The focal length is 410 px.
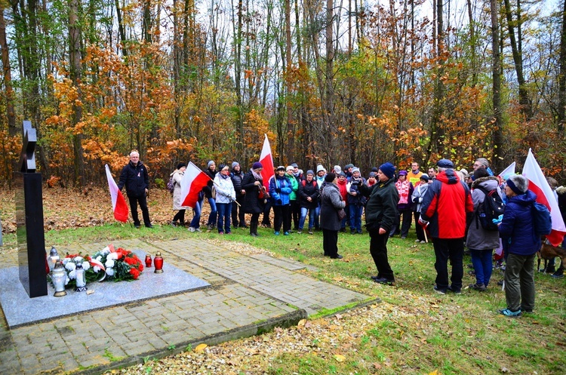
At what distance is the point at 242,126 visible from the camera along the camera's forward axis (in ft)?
72.2

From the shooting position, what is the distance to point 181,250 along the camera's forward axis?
881cm

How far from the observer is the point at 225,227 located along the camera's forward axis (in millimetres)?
11641

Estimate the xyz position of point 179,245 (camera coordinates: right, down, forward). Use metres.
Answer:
(-2.37, 1.33, 9.39)

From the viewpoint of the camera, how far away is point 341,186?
12594mm

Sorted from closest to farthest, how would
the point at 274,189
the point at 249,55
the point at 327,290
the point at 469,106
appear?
the point at 327,290
the point at 274,189
the point at 469,106
the point at 249,55

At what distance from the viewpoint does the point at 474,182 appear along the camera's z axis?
749 cm

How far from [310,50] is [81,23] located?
13454 millimetres

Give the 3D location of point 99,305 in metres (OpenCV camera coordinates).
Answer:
(-2.33, 1.50, 5.19)

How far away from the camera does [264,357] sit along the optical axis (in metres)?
4.16

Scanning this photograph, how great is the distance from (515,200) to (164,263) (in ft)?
19.1

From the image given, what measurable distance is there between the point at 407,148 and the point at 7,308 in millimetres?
13456

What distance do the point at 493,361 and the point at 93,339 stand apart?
170 inches

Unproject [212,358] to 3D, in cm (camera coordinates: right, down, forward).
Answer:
(-70, 170, 405)

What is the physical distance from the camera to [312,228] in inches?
536

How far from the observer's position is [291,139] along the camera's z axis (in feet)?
86.2

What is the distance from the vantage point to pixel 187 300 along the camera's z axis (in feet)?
18.2

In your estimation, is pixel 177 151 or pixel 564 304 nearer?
pixel 564 304

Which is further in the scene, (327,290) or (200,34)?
(200,34)

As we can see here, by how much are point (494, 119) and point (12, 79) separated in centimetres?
2397

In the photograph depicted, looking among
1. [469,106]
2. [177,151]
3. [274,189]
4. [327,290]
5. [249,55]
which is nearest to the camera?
[327,290]

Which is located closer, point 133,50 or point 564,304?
point 564,304

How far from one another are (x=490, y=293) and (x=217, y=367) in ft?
16.8
